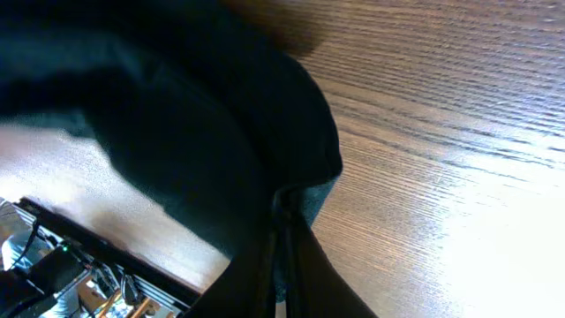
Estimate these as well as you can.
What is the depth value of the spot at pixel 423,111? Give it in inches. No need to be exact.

6 inches.

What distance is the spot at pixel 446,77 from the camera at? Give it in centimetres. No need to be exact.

13 centimetres.

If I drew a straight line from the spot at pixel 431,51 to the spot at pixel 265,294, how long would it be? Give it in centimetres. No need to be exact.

13 centimetres.

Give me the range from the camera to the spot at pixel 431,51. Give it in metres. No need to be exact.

0.13 metres.

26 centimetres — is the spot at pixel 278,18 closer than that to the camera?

Yes.

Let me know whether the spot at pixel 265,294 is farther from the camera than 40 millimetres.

Yes.

